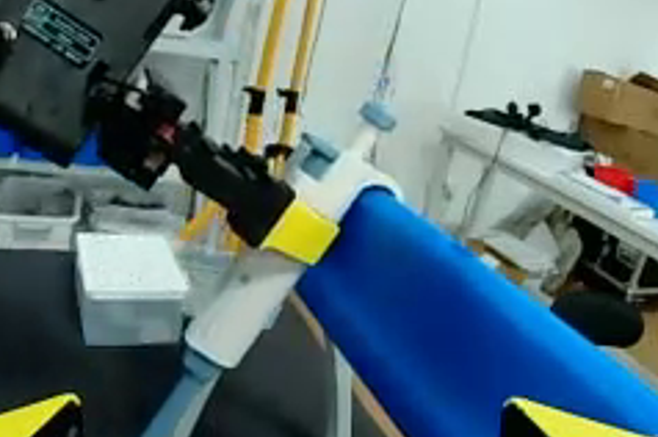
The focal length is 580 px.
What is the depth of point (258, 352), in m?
0.59
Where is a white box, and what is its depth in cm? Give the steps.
Pixel: (128, 275)
Endpoints: (78, 289), (189, 289)
Size in the image = 189 - 78 = 111 px
Real size ≈ 10.9 cm
Distance from the camera = focal length * real size / size in the image = 580 * 10.9 / 111 = 57.0 cm
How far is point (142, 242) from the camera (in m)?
0.63
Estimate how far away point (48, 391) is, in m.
0.46
